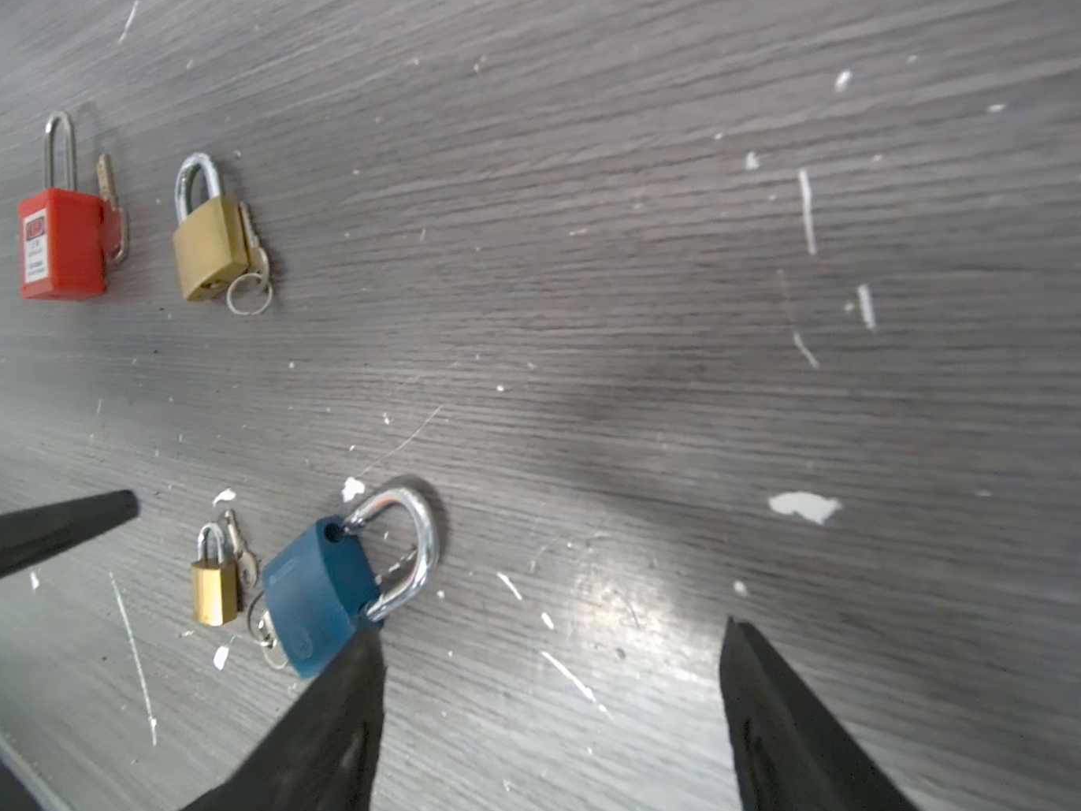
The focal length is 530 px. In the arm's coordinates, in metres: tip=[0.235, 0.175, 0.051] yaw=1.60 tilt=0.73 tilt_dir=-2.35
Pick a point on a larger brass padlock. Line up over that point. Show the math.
Larger brass padlock: pixel (210, 252)
Going straight down, the gripper lands at: (637, 575)
Error right in the picture ≈ -0.161 m
Error up in the picture ≈ 0.089 m
Picture right, in the arm's axes = (cos(yaw), sin(yaw)) = (cos(1.60), sin(1.60)) = (-0.029, 1.000)
Picture up, in the arm's axes = (-sin(yaw), cos(yaw)) = (-1.000, -0.029)
Move = error right · picture right + error up · picture up = -0.161 · (-0.029, 1.000) + 0.089 · (-1.000, -0.029) = (-0.084, -0.164) m
Target = tip + move = (0.235, 0.175) + (-0.084, -0.164) = (0.151, 0.011) m
Distance to move = √((-0.084)² + (-0.164)²) = 0.184 m
Lined up to begin with (within 0.02 m)? 0.184 ≥ 0.02, so no
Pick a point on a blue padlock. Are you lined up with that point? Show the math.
Blue padlock: pixel (317, 600)
Going straight down, the gripper lands at: (637, 575)
Error right in the picture ≈ -0.098 m
Error up in the picture ≈ -0.018 m
Picture right, in the arm's axes = (cos(yaw), sin(yaw)) = (cos(1.60), sin(1.60)) = (-0.029, 1.000)
Picture up, in the arm's axes = (-sin(yaw), cos(yaw)) = (-1.000, -0.029)
Move = error right · picture right + error up · picture up = -0.098 · (-0.029, 1.000) + (-0.018) · (-1.000, -0.029) = (0.021, -0.097) m
Target = tip + move = (0.235, 0.175) + (0.021, -0.097) = (0.256, 0.078) m
Distance to move = √(0.021² + (-0.097)²) = 0.099 m
Lined up (within 0.02 m)? 0.099 ≥ 0.02, so no
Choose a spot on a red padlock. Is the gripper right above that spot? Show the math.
Red padlock: pixel (62, 246)
Going straight down, the gripper lands at: (637, 575)
Error right in the picture ≈ -0.275 m
Error up in the picture ≈ 0.103 m
Picture right, in the arm's axes = (cos(yaw), sin(yaw)) = (cos(1.60), sin(1.60)) = (-0.029, 1.000)
Picture up, in the arm's axes = (-sin(yaw), cos(yaw)) = (-1.000, -0.029)
Move = error right · picture right + error up · picture up = -0.275 · (-0.029, 1.000) + 0.103 · (-1.000, -0.029) = (-0.095, -0.278) m
Target = tip + move = (0.235, 0.175) + (-0.095, -0.278) = (0.140, -0.103) m
Distance to move = √((-0.095)² + (-0.278)²) = 0.294 m
Lined up (within 0.02 m)? 0.294 ≥ 0.02, so no
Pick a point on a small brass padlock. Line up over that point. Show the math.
Small brass padlock: pixel (216, 587)
Going straight down, the gripper lands at: (637, 575)
Error right in the picture ≈ -0.165 m
Error up in the picture ≈ -0.029 m
Picture right, in the arm's axes = (cos(yaw), sin(yaw)) = (cos(1.60), sin(1.60)) = (-0.029, 1.000)
Picture up, in the arm's axes = (-sin(yaw), cos(yaw)) = (-1.000, -0.029)
Move = error right · picture right + error up · picture up = -0.165 · (-0.029, 1.000) + (-0.029) · (-1.000, -0.029) = (0.034, -0.164) m
Target = tip + move = (0.235, 0.175) + (0.034, -0.164) = (0.269, 0.011) m
Distance to move = √(0.034² + (-0.164)²) = 0.167 m
Lined up to begin with (within 0.02 m)? 0.167 ≥ 0.02, so no
